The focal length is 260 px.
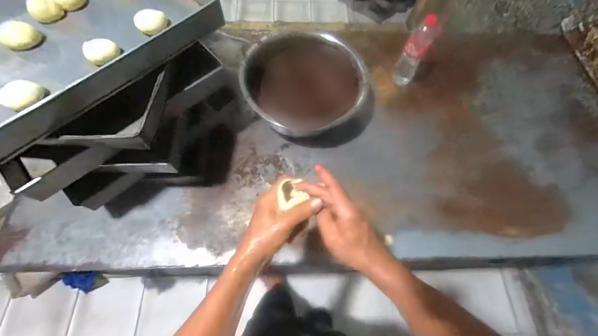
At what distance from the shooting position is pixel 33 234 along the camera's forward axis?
647 mm

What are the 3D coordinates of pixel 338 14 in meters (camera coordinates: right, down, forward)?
(0.336, -1.293, 2.192)

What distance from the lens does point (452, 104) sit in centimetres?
87.2

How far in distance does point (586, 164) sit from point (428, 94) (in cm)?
61.2

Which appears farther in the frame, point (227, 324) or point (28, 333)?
point (28, 333)

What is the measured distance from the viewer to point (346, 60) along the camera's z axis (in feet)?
2.473

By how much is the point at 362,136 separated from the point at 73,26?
2.485 ft

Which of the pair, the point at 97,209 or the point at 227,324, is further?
the point at 97,209

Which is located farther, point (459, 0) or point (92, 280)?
point (459, 0)

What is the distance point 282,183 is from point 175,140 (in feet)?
1.129

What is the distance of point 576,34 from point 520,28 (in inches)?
12.41

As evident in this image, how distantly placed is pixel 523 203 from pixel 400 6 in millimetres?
1919

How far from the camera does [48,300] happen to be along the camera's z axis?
4.273 feet

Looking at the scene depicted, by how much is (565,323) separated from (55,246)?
187.8 cm

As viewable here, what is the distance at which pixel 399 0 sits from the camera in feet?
6.764

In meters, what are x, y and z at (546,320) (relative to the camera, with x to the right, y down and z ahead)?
(1.148, 0.709, 1.211)

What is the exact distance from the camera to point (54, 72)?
0.511 meters

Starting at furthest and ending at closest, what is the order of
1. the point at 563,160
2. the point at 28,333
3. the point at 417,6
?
the point at 417,6, the point at 28,333, the point at 563,160

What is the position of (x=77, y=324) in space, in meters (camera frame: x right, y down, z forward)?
(-1.070, 0.756, 1.259)

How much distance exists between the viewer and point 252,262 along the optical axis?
0.356 meters

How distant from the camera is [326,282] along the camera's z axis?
1388mm

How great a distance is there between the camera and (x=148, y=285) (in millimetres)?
1298

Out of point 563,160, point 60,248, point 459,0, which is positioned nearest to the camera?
point 60,248
